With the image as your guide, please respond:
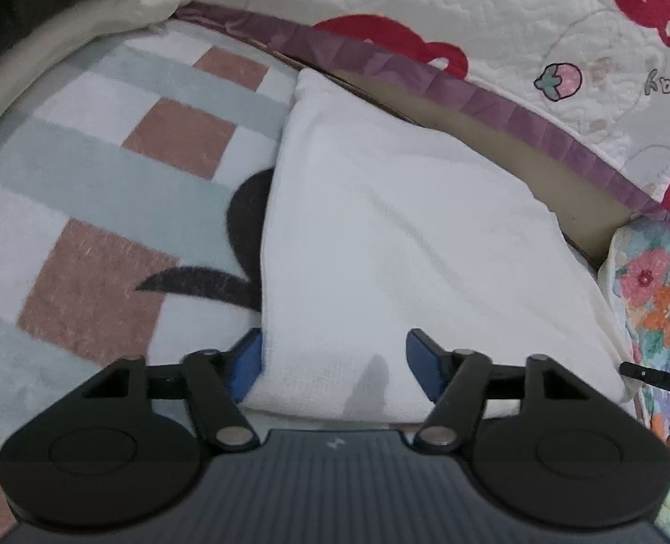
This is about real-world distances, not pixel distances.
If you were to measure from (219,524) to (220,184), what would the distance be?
8.28 inches

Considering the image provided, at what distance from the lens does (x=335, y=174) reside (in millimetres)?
231

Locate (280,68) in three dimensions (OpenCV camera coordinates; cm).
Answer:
(-6.4, -23.3, 34.7)

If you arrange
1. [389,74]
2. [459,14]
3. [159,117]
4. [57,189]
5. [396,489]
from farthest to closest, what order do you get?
[389,74], [459,14], [159,117], [57,189], [396,489]

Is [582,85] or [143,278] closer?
[143,278]

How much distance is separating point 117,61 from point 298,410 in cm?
31.6

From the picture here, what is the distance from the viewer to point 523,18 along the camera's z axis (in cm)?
26.9

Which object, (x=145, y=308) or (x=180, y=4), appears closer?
(x=145, y=308)

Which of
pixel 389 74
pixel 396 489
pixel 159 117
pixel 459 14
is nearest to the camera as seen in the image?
pixel 396 489

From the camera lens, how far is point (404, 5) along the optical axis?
28.3cm

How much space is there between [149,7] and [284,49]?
0.17 meters

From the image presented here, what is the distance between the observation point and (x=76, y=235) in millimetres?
147

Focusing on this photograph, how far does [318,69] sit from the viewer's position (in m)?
0.35

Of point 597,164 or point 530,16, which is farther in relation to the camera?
point 597,164

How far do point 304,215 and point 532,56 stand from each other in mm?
351

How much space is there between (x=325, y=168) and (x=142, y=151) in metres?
0.13

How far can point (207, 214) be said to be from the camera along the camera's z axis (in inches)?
7.87

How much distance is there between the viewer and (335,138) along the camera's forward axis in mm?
251

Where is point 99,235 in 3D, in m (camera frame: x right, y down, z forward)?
(-0.127, -0.019, 0.155)

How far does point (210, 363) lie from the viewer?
0.10 meters

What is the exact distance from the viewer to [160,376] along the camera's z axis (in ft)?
0.28

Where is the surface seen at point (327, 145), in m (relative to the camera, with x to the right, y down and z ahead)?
(-0.006, -0.093, 0.243)

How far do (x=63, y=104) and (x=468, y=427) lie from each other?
0.30 metres
